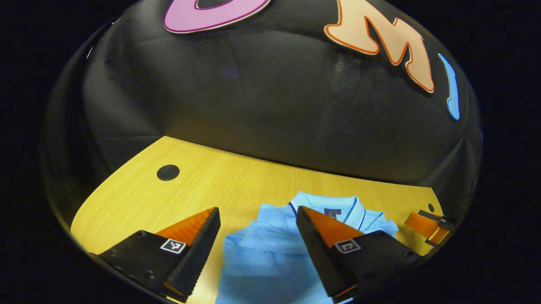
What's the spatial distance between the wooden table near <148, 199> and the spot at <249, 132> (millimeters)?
Looks like 247mm.

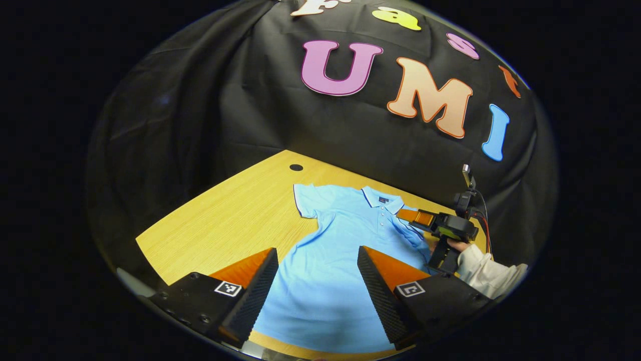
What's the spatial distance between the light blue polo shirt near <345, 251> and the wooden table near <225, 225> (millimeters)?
Looks like 273mm.

